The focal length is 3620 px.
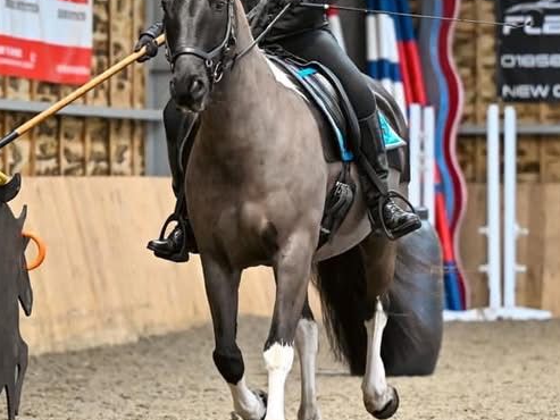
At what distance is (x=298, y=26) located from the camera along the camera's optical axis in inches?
598

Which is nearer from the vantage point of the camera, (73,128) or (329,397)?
(329,397)

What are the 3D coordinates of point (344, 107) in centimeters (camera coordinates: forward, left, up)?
(1501, -27, 43)

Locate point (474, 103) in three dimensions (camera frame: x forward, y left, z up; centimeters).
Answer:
(3716, -199, 109)

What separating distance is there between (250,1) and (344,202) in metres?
0.91

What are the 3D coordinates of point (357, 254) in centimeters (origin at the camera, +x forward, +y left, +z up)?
(1643, -35, -20)

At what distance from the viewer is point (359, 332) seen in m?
16.6

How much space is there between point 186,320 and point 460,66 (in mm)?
9668

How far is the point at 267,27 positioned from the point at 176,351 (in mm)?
10898

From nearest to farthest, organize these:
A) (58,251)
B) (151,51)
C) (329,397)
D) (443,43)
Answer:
(151,51) < (329,397) < (58,251) < (443,43)

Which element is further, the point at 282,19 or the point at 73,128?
the point at 73,128

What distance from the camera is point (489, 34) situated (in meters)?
37.0

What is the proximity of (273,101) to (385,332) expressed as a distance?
6.89 metres

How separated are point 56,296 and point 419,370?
11.0ft

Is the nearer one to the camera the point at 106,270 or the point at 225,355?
the point at 225,355

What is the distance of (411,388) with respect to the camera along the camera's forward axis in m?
20.5

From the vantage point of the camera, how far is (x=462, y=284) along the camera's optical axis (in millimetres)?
34826

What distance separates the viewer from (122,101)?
3040 cm

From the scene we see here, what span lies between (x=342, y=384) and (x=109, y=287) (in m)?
5.06

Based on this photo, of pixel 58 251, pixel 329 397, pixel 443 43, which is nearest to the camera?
pixel 329 397

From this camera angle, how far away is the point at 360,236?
1578cm

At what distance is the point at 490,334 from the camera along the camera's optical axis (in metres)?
30.2

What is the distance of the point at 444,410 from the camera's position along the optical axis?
18139 mm
